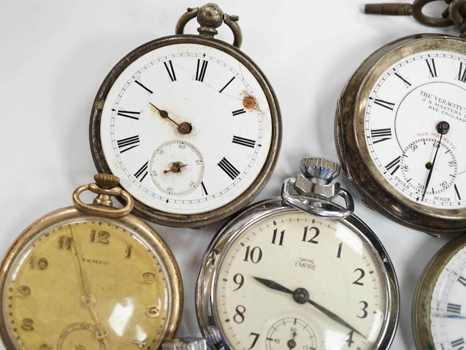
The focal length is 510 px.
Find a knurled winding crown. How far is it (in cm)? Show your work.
Pixel: (319, 168)
Edge pixels: (299, 165), (339, 171)
Size in the image = √((339 - 299)² + (171 - 165)²) = 40 px
True size ≈ 1.0 cm
Depth = focal length · true size / size in the image = 510 · 1.0 / 40 = 12.8 cm
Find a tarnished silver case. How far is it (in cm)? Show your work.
Pixel: (248, 191)
Edge pixels: (130, 53), (245, 204)
Size in the image = √((245 - 130)² + (204 - 53)²) = 190 px
True size ≈ 4.8 cm
Depth = focal length · true size / size in the image = 510 · 4.8 / 190 = 12.9 cm
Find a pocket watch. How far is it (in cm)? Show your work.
Pixel: (187, 124)
Edge pixels: (176, 226), (202, 6)
Size in the image = √((202 - 176)² + (226 - 6)²) = 222 px
True size ≈ 5.5 cm
Depth = focal length · true size / size in the image = 510 · 5.5 / 222 = 12.6 cm
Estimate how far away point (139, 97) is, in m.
0.13
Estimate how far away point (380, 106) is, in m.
0.13
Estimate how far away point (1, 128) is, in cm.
13.5
